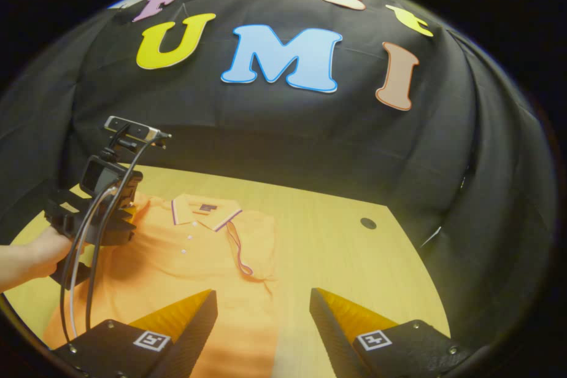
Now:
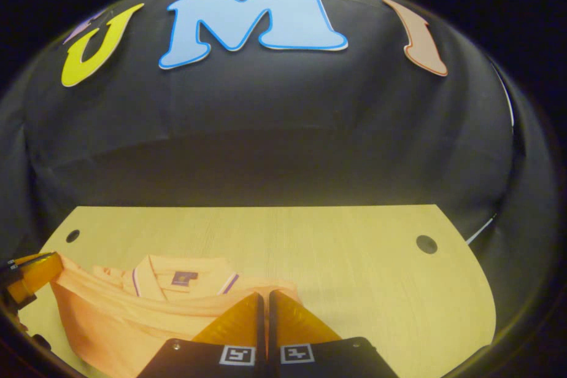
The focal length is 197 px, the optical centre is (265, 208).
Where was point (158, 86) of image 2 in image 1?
[217, 91]
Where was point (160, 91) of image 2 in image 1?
[217, 96]
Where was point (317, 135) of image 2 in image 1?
[305, 142]
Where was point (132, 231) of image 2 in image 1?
[169, 181]
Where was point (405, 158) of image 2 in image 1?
[362, 165]
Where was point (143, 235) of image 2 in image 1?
[177, 184]
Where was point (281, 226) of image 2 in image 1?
[272, 192]
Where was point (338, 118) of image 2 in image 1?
[319, 134]
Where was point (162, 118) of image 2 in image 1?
[213, 113]
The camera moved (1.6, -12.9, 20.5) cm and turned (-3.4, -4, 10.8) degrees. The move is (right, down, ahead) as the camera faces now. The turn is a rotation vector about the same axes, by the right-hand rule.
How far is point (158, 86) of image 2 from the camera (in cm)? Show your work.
Match in image 1: (217, 91)
Lens distortion: too large to triangulate
Depth ≈ 26.0 cm
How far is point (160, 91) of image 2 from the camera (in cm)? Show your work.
Match in image 1: (217, 96)
Lens distortion: too large to triangulate
Depth ≈ 26.8 cm
